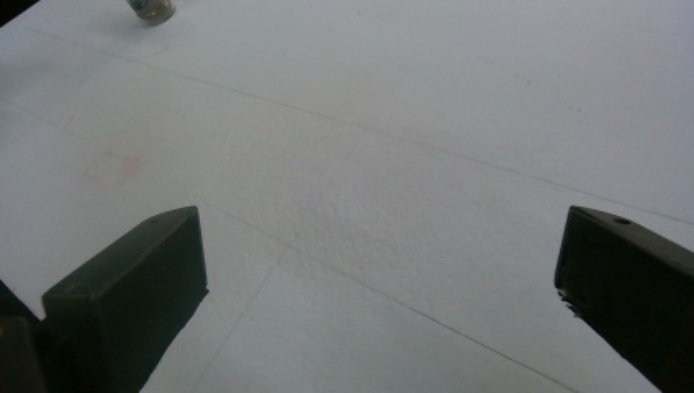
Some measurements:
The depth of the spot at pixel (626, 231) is 75 millimeters.
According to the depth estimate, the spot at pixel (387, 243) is 192 millimeters from the camera.
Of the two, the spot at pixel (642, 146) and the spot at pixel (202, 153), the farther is the spot at pixel (202, 153).
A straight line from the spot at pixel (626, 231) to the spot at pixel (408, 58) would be 221 millimeters long.
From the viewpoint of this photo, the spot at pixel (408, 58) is 266 millimeters away.
